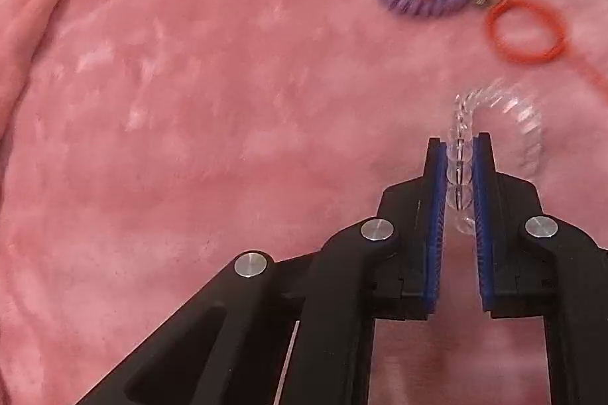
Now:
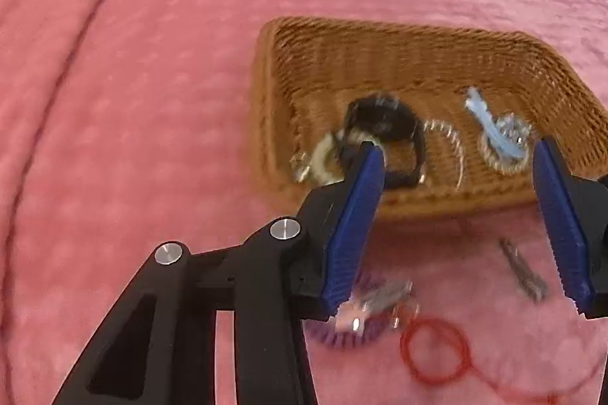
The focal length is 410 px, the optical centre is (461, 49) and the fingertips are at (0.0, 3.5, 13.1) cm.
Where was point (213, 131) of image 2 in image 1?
out of view
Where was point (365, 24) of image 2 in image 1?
out of view
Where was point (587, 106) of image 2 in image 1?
out of view
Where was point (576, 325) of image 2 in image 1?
out of view
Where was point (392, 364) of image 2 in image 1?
[475, 39]
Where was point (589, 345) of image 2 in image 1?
out of view
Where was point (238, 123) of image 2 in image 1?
out of view
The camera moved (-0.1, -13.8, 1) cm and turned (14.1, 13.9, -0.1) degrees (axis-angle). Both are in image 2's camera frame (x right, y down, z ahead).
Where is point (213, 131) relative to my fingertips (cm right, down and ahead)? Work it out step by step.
In image 1: out of view, so can't triangulate
Depth by eye ~ 26.8 cm
Right of the camera ~ -19.1 cm
Down from the camera ~ 6.3 cm
Offset = (right, down, depth) - fingertips = (-19.1, 6.3, 26.8) - (0.0, 3.5, 13.1) = (-19.1, 2.8, 13.7) cm
Between the fingers? no
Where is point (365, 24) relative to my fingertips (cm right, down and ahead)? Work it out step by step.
In image 1: out of view, so can't triangulate
Depth by eye ~ 35.2 cm
Right of the camera ~ -8.4 cm
Down from the camera ~ -2.2 cm
Offset = (right, down, depth) - fingertips = (-8.4, -2.2, 35.2) - (0.0, 3.5, 13.1) = (-8.4, -5.7, 22.1) cm
Between the fingers? no
